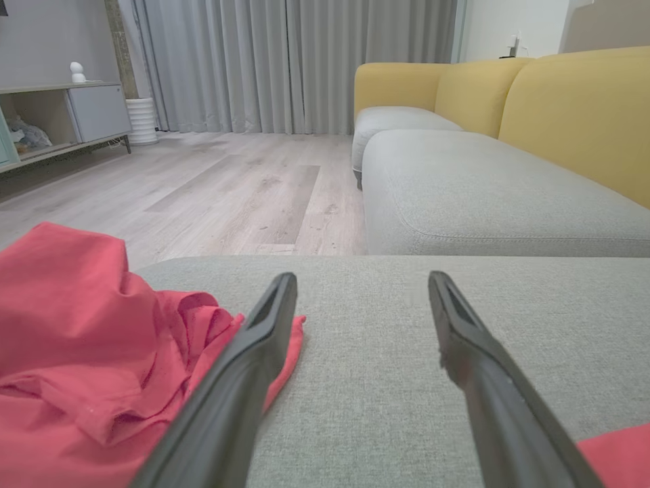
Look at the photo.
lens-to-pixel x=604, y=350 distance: 22cm.
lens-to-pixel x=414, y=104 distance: 261cm.
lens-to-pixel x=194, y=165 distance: 236cm.
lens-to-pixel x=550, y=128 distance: 104cm.
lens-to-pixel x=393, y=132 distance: 135cm.
